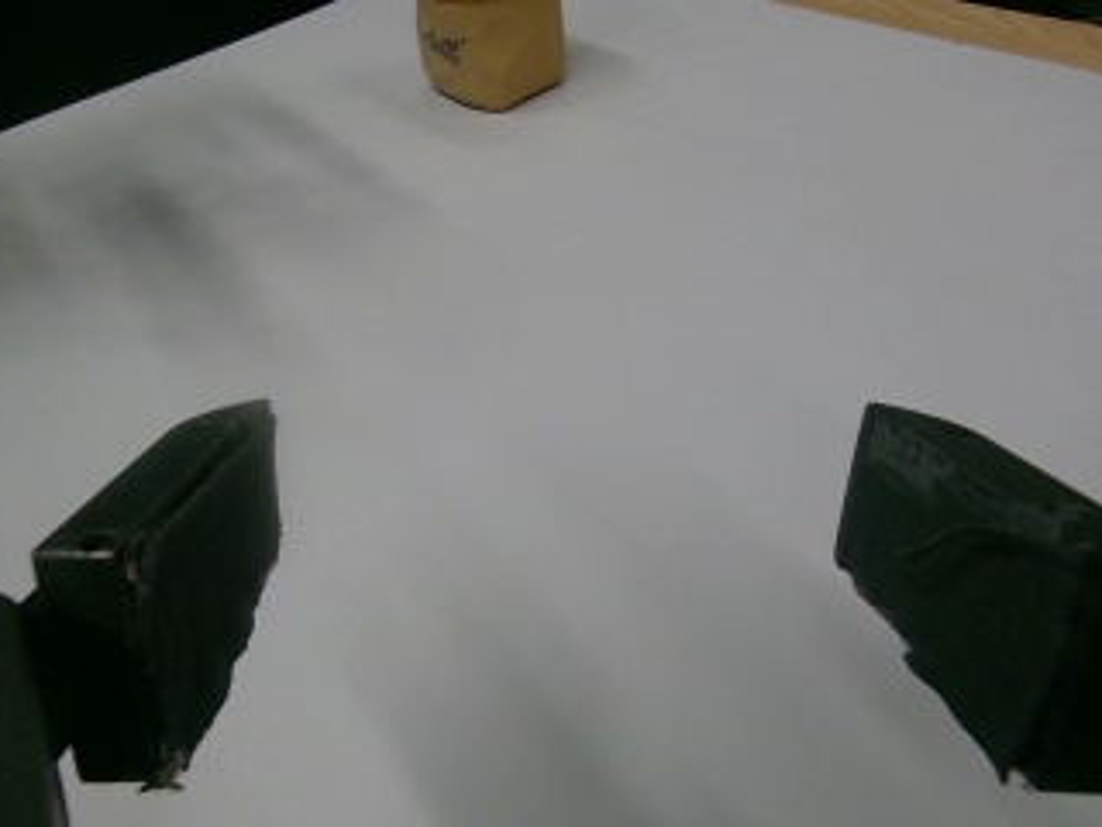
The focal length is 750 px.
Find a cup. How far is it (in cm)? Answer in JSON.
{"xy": [490, 53], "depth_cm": 38.3}
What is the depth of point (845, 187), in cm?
31.4
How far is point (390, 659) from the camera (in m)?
0.20
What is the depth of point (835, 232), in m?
0.29
